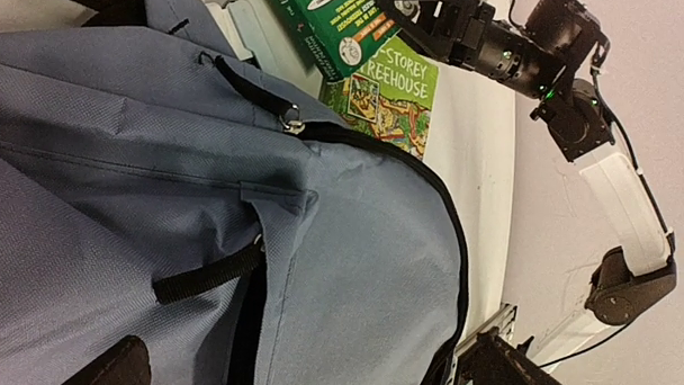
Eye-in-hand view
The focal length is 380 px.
Q: Tell me the gap between the fingertips and the green book at pixel [384, 101].
A: 0.291 m
